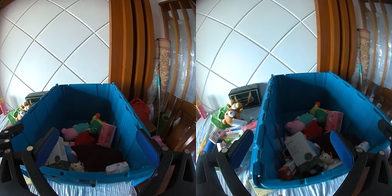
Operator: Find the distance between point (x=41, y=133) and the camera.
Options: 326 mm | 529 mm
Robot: 326 mm
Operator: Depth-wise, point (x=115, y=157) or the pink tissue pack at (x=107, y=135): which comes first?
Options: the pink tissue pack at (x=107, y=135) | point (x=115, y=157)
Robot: point (x=115, y=157)
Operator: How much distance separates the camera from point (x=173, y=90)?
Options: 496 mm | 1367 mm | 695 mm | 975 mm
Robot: 975 mm
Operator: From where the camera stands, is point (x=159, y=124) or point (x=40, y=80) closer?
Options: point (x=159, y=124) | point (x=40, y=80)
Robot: point (x=40, y=80)
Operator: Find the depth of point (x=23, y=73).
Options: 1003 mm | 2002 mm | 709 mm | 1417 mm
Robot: 709 mm
